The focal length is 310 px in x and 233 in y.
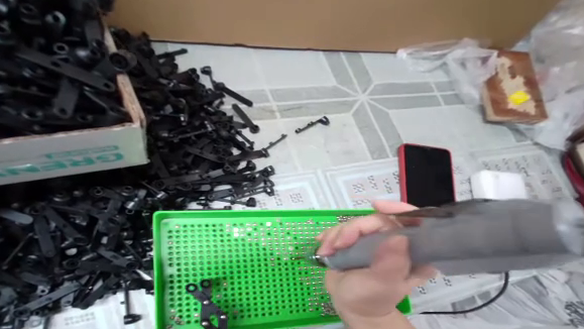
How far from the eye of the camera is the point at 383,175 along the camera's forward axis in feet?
1.364

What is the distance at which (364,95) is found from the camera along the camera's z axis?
481 millimetres

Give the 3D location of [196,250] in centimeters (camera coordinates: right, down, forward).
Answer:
(-9.3, 10.9, 28.5)

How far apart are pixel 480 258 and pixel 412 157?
329 millimetres

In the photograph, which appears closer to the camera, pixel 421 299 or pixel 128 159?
pixel 128 159

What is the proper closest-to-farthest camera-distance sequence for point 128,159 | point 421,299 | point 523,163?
1. point 128,159
2. point 421,299
3. point 523,163

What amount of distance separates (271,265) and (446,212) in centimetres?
19.0

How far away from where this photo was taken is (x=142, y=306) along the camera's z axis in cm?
25.3

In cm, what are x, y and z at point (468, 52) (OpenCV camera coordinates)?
(25.3, -20.2, 53.5)

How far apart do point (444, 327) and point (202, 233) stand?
41.42 inches

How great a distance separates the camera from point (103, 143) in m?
0.170

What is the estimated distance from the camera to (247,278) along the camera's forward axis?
283mm

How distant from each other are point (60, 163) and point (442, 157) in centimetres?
45.6

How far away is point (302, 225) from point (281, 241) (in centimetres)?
3.4

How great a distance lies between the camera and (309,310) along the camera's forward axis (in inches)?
11.08

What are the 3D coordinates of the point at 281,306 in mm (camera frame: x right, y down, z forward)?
(-9, 185, 276)

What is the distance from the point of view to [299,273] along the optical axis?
0.301 meters

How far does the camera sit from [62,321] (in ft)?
0.747

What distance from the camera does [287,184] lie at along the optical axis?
1.201 ft

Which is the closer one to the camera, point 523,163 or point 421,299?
point 421,299

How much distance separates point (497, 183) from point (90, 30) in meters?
0.463

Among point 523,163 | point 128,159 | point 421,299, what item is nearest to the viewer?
point 128,159
